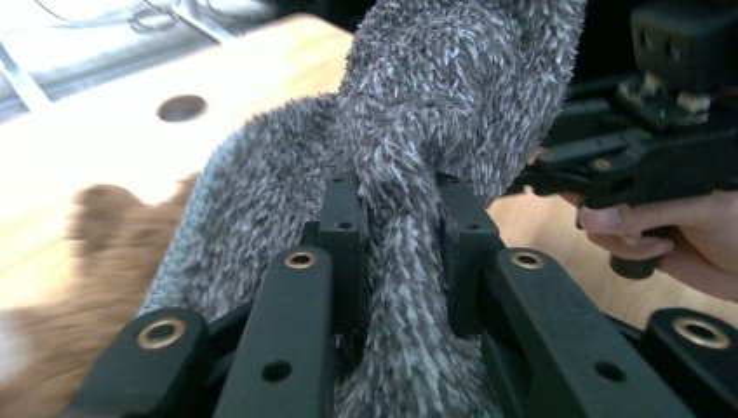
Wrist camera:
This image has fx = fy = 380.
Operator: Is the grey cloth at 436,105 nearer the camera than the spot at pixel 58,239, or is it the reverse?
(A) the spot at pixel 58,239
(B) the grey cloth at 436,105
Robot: B
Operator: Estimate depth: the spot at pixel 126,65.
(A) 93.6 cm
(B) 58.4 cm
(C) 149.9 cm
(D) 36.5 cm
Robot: C
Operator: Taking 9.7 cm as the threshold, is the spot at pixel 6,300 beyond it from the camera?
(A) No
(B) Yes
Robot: B
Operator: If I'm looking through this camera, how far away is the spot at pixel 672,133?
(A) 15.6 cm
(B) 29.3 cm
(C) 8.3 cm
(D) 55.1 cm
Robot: A
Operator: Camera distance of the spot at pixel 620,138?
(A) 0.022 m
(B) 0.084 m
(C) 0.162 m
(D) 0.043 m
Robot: C
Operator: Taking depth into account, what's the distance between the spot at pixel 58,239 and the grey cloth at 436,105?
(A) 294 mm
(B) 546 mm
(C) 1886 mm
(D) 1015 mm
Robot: A
